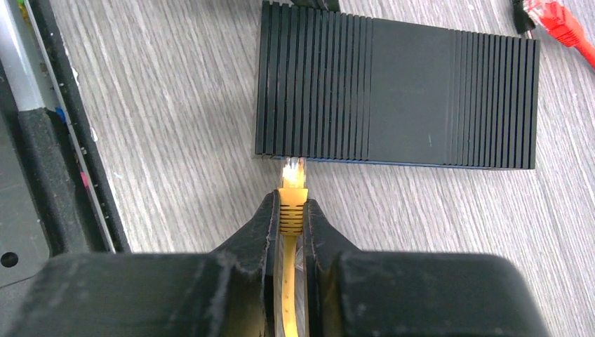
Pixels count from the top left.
- After rotating the picture a whole turn, is the switch on the right or left of the plug?
1) right
2) left
- 1
- Which way should I slide the picture under the crop box to centre the switch, right or left?
1) left
2) right
- 1
